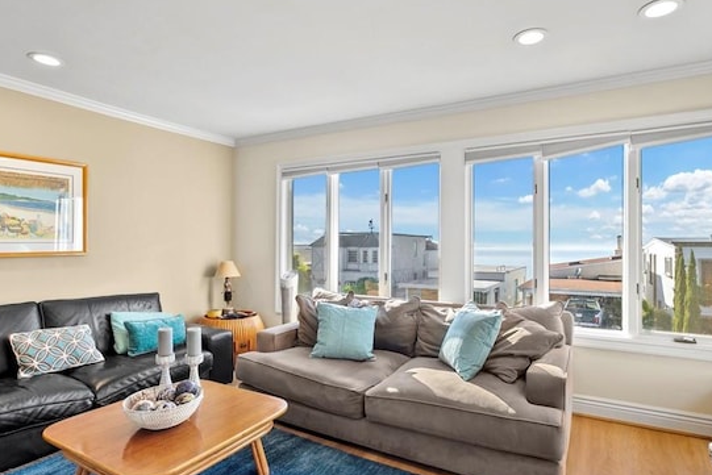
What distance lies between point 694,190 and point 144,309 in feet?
14.5

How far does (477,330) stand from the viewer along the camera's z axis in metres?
2.56

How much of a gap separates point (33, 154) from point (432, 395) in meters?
3.40

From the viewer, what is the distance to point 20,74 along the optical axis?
3.06 m

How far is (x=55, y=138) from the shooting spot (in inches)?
134

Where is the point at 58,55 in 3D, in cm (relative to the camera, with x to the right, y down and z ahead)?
(-190, -116, 276)

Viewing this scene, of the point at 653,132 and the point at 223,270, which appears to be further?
the point at 223,270

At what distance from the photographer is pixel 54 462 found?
2392mm

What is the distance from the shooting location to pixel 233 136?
4.76 meters

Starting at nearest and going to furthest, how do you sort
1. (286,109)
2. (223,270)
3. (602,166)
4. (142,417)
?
(142,417) < (602,166) < (286,109) < (223,270)

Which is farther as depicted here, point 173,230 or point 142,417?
point 173,230

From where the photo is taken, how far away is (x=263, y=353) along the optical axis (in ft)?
10.3

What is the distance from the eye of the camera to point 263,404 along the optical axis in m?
2.19

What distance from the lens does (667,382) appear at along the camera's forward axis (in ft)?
8.82

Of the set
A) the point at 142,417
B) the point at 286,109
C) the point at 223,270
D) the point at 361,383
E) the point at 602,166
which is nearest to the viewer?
the point at 142,417

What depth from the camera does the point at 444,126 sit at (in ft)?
11.8

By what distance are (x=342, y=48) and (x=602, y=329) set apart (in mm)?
2760

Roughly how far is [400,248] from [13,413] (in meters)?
2.93

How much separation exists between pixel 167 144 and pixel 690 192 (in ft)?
14.8

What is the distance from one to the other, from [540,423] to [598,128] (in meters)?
2.20

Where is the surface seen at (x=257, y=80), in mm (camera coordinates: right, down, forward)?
(-728, -1166, 3109)

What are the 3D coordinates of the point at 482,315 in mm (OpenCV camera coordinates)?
(847, 519, 2658)

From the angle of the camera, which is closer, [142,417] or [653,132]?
[142,417]
